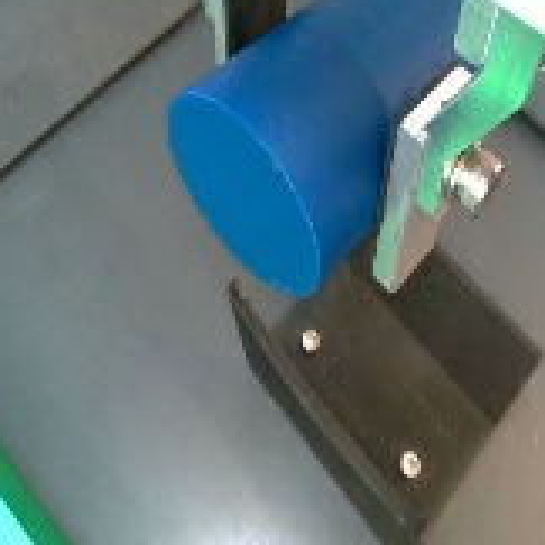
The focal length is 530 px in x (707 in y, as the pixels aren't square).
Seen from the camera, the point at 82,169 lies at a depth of 385 mm.
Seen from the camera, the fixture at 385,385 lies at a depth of 296 mm.
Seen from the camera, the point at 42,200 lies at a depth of 378 mm.
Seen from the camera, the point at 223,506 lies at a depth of 288 mm.
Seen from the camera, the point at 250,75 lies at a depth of 124 mm.
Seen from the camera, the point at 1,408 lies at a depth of 322 mm.
